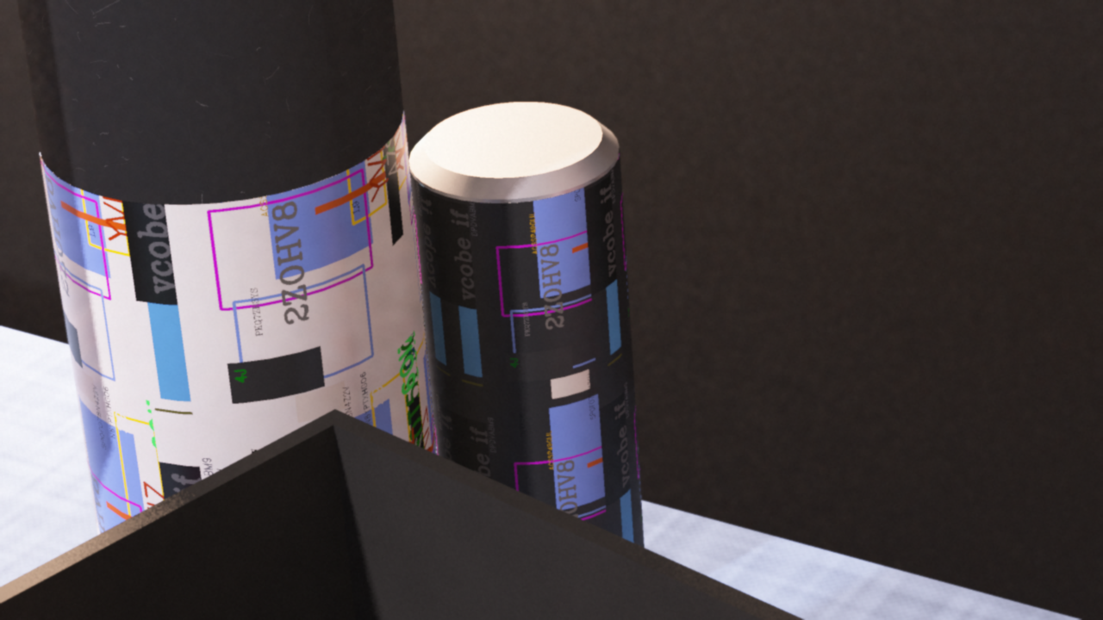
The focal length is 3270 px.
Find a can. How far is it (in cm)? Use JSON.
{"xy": [531, 306], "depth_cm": 81.4}
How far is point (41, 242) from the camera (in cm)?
128.4
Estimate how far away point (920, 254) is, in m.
1.052
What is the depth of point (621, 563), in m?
0.671
